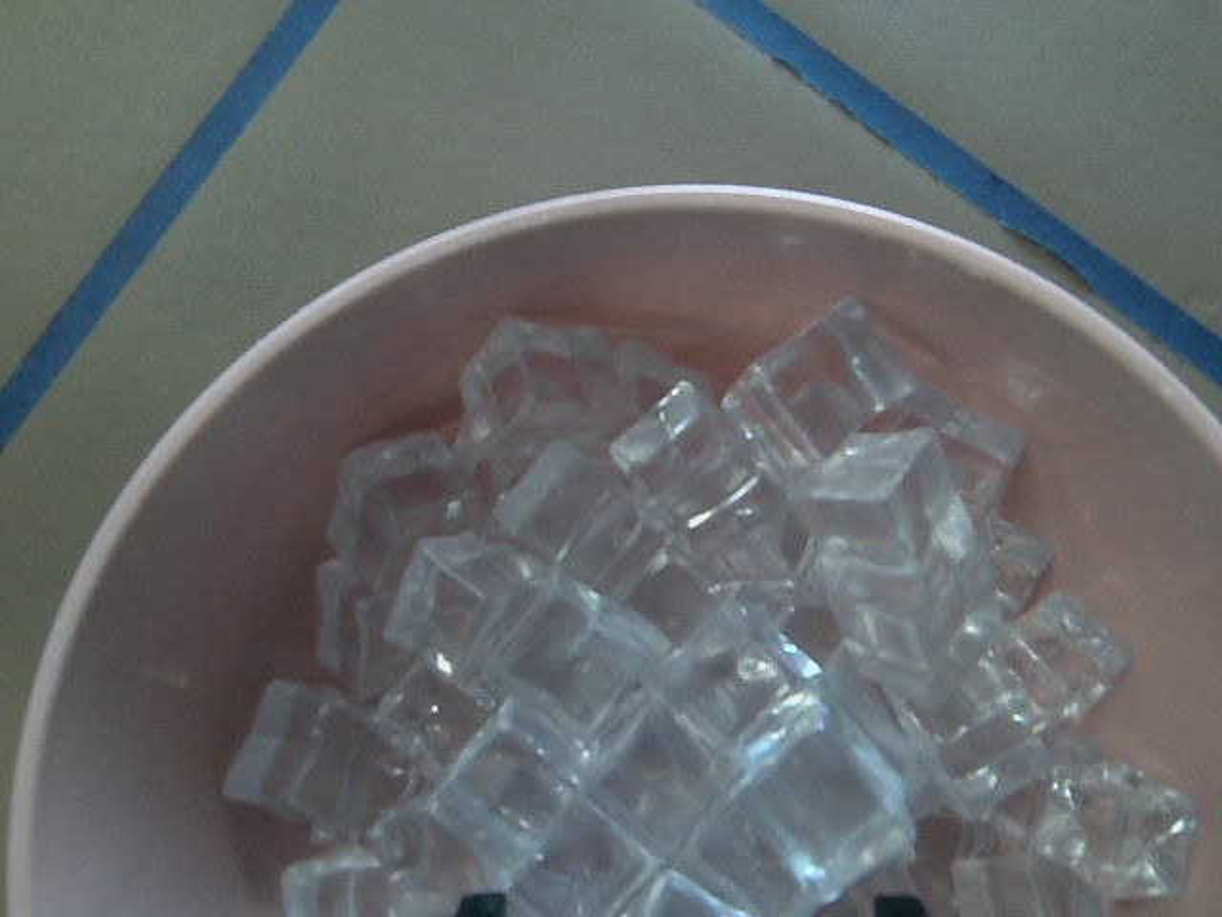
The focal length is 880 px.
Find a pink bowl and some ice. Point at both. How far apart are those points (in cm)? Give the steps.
Pink bowl: at (188, 606), depth ≈ 15.4 cm
Ice: at (816, 386), depth ≈ 16.2 cm
Gap across the image ≈ 11.8 cm
Depth gap = 16.2 − 15.4 = 0.8 cm
Total distance = √(gap across the image² + depth gap²) = √(11.8² + 0.8²) = 11.8 cm
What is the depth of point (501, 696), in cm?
16.9
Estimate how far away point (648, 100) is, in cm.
22.8
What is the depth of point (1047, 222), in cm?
22.2
